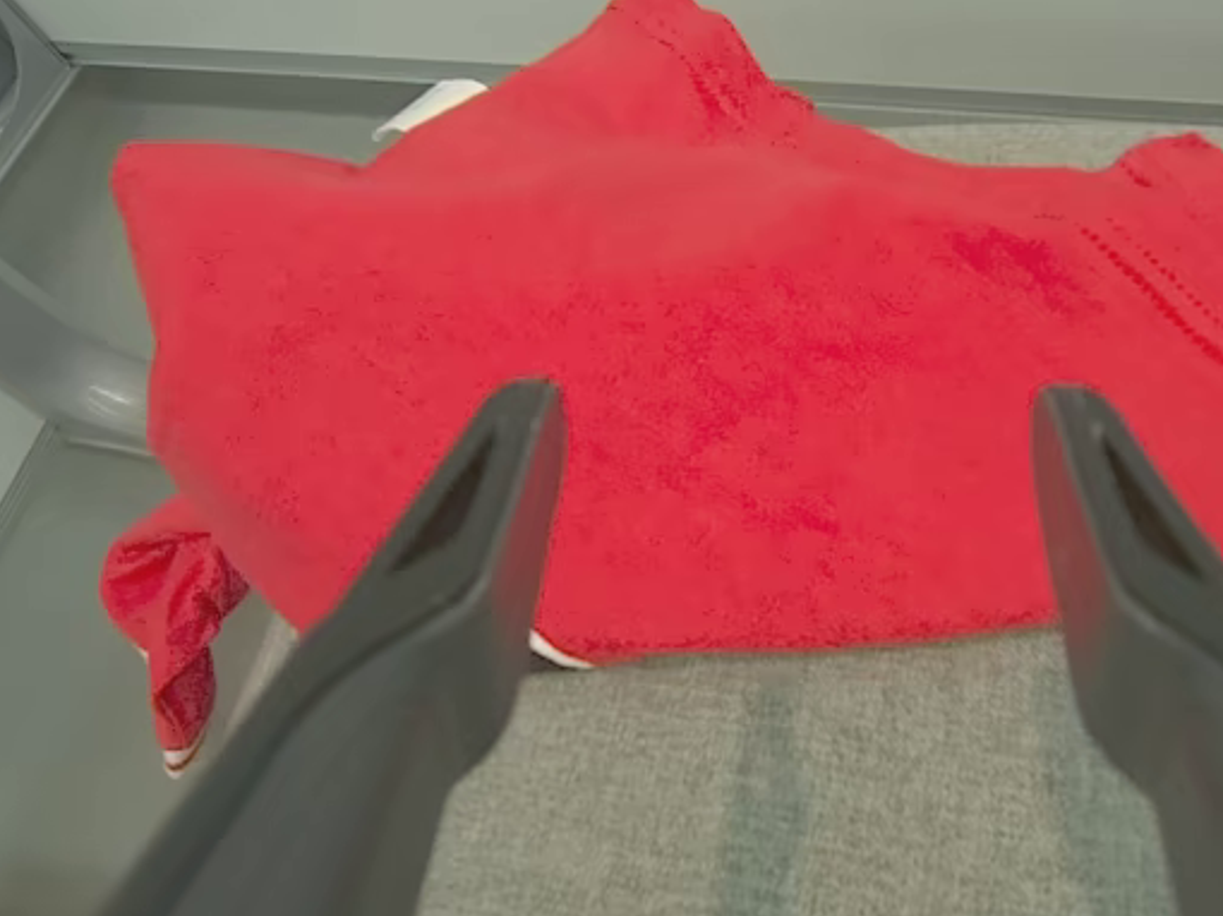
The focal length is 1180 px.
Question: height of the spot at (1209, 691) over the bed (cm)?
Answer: 11

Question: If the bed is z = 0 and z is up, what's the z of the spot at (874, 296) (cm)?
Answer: 2

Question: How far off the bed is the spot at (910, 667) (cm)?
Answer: 0

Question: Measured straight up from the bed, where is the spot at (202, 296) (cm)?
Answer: 3

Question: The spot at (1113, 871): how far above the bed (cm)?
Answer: 0

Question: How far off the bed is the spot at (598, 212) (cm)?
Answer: 2

